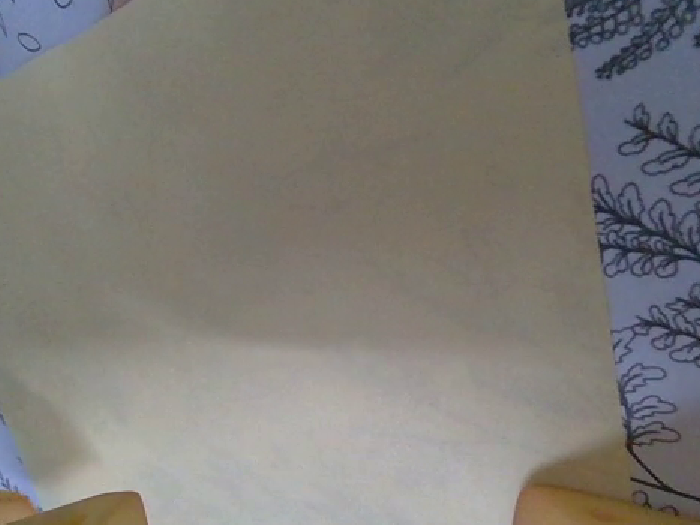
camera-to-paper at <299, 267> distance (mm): 100
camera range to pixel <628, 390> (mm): 76
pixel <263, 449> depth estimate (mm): 121
